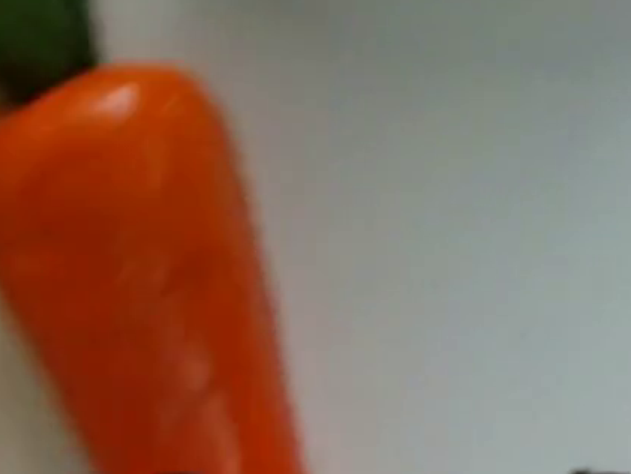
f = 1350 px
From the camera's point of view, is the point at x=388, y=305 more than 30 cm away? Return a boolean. false
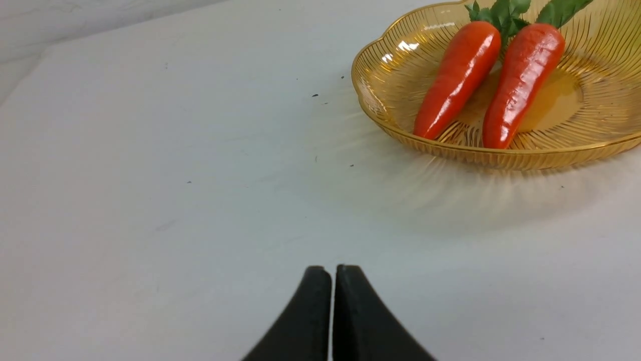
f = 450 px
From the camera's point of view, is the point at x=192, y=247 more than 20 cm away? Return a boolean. true
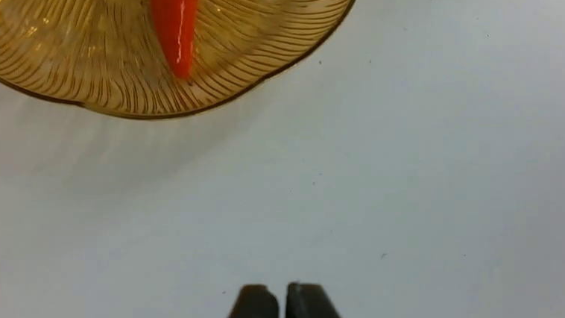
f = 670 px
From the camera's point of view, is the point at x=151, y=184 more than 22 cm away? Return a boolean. true
